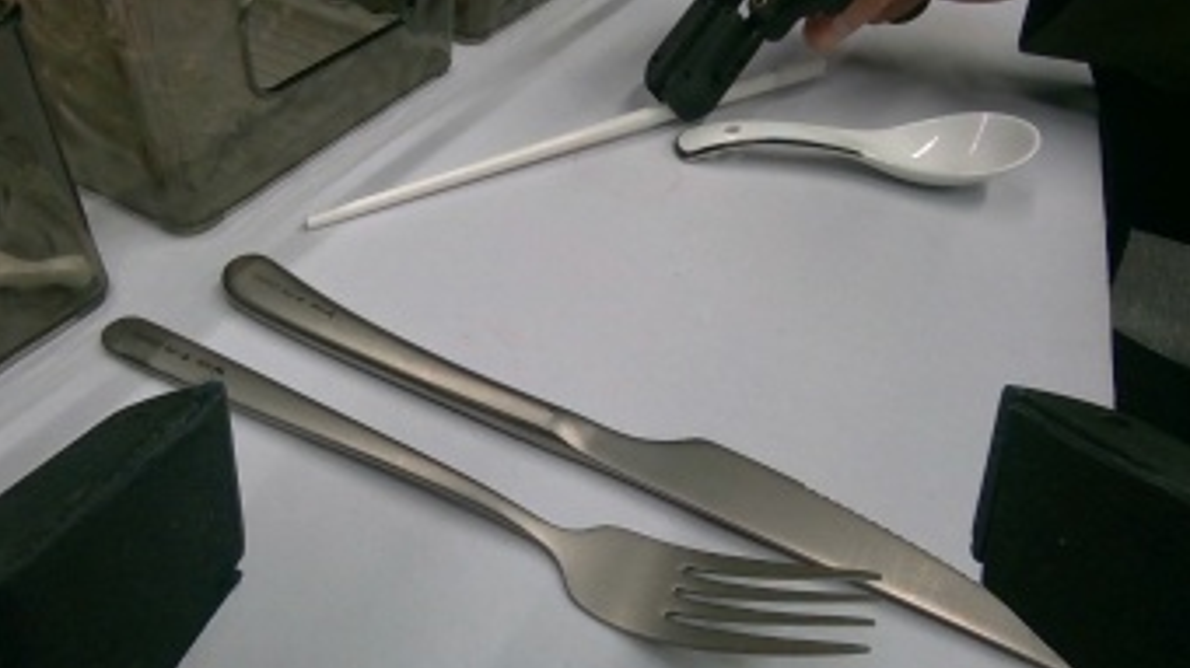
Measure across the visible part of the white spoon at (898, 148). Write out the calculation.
True size ≈ 13.9 cm
Opposite edges: (677, 148), (1037, 148)
Size in pixels = 1037 - 677 = 360 px
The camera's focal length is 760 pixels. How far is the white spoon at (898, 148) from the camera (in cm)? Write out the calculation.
Depth = focal length × true size / size in pixels = 760 × 13.9 / 360 = 29.3 cm
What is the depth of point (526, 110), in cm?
30.5
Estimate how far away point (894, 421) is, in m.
0.208
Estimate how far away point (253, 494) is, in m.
0.172
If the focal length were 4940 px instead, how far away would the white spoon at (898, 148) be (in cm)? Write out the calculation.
Depth = focal length × true size / size in pixels = 4940 × 13.9 / 360 = 190.7 cm
